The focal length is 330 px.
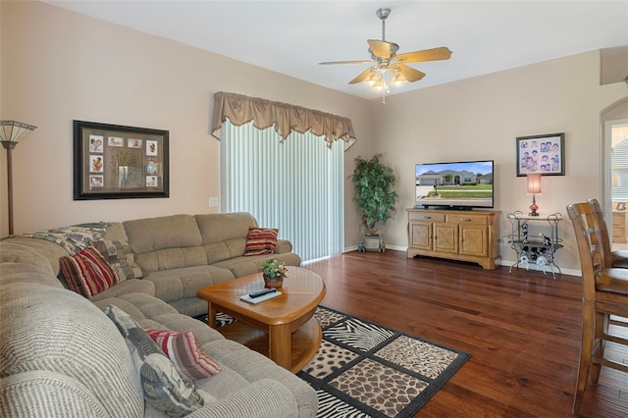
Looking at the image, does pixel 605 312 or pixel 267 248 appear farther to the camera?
pixel 267 248

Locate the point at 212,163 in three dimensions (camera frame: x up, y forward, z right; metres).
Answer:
(0.61, 4.40, -1.36)

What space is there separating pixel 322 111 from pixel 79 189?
149 inches

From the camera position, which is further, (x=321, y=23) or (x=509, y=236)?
(x=509, y=236)

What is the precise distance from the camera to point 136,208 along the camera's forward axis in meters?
3.81

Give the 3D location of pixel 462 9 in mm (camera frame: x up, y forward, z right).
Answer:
(2042, 3354, 1520)

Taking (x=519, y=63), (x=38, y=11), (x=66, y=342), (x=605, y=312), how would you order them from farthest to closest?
(x=519, y=63) → (x=38, y=11) → (x=605, y=312) → (x=66, y=342)

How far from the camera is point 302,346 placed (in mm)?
2504

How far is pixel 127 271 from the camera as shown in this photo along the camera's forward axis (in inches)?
116

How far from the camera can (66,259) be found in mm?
2482

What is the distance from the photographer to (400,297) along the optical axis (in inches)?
148

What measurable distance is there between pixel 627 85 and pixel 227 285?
213 inches

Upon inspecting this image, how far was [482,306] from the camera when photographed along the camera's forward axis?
3.47m

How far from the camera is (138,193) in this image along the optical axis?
12.4 feet

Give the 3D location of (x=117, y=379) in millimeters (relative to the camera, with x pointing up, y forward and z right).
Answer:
(-420, 809, -485)

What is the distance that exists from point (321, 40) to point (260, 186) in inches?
84.3

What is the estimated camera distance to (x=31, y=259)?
1986 millimetres

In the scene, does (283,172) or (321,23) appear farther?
(283,172)

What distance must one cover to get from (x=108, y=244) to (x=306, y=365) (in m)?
2.09

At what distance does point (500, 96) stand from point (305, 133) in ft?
10.4

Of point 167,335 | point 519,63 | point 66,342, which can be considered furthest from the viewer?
point 519,63

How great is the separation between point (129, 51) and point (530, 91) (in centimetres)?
548

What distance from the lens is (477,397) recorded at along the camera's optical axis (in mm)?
1970
